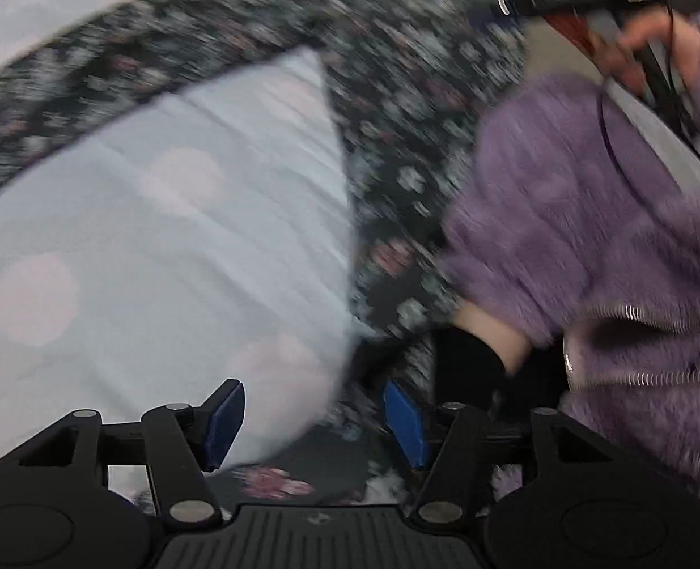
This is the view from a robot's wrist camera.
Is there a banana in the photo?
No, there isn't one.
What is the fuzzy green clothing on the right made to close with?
A zipper, but the clothing is purple, not green.
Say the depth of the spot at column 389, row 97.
38.2 cm
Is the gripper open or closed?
The gripper is open.
